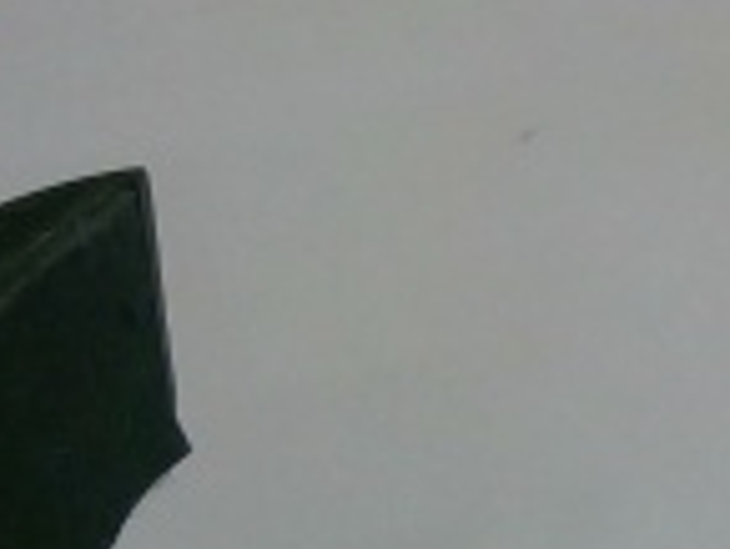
[request] If I'm looking through this camera, how far away is the spot at (400,178)?
A) 11.5in
B) 6.8in
[reply] A)
[request] What distance separates the spot at (551,143) from the camera?
A) 5.9in
B) 11.7in
[reply] B)
[request] Please estimate how far the spot at (485,481) lies from the spot at (551,143).
A) 4.5in
B) 7.6in
[reply] A)
[request] Distance, the spot at (390,173) to the spot at (541,239)?
A) 1.2in
B) 1.9in
[reply] B)
[request] In the actual world, the spot at (400,178) is how far from the spot at (349,249)?
A) 9.6in
B) 4.7in
C) 1.2in
D) 2.3in
[reply] C)
[request] Estimate the camera's range to the spot at (349,249).
A) 4.9in
B) 10.8in
C) 23.6in
[reply] B)
